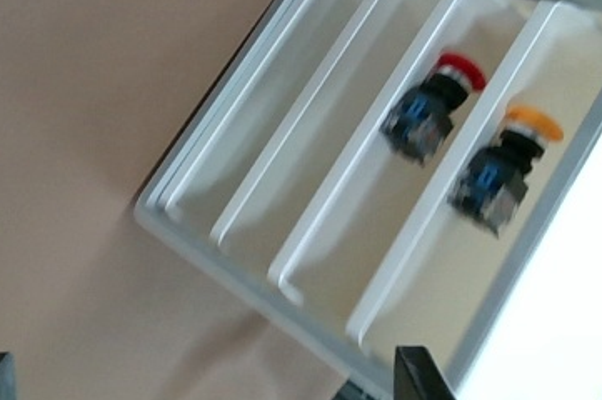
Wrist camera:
In standard image coordinates, is the x value of the orange-yellow cap located at (502, 165) less than half the image width?
a. no
b. yes
Answer:
a.
Which way should I slide the picture under the crop box to centre the orange-yellow cap located at (502, 165), left or right?
a. right
b. left
Answer:
b.
Panning which way, left or right, would be a mistake if you want the red cap located at (434, 97) centred in the shot?
a. left
b. right
Answer:
a.
Sweeping left in the camera image, does the gripper travel away from or toward the red cap located at (434, 97)?
a. toward
b. away from
Answer:
b.
